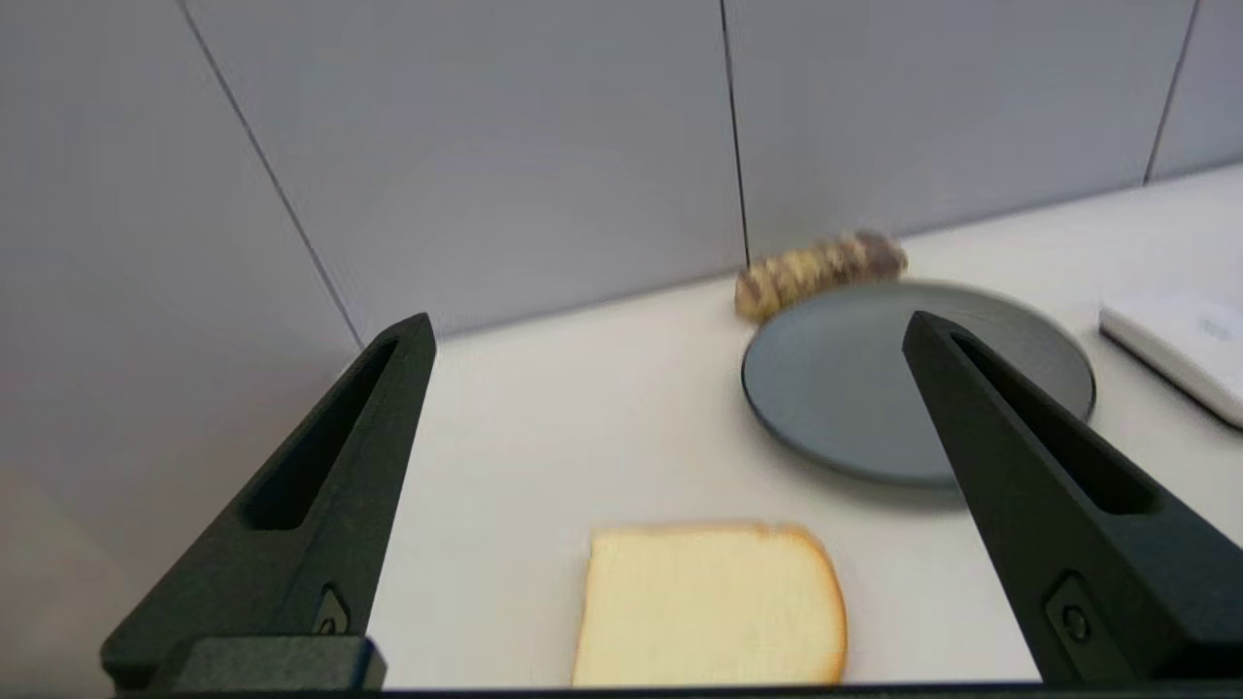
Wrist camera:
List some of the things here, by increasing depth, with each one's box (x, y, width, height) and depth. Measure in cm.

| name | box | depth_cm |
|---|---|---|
| white bread slice | [572, 522, 275, 164] | 32.1 |
| white flat box | [1099, 291, 144, 136] | 39.0 |
| gray round plate | [742, 283, 353, 203] | 46.8 |
| brown knobbly root | [735, 230, 173, 93] | 54.9 |

